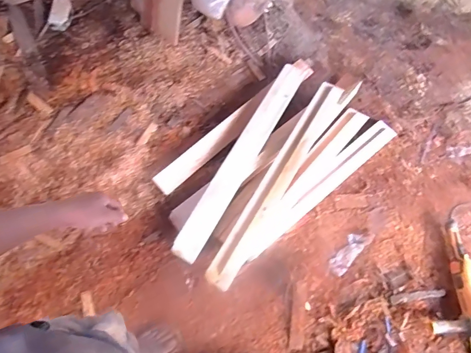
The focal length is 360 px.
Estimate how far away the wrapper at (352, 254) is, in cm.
137.9
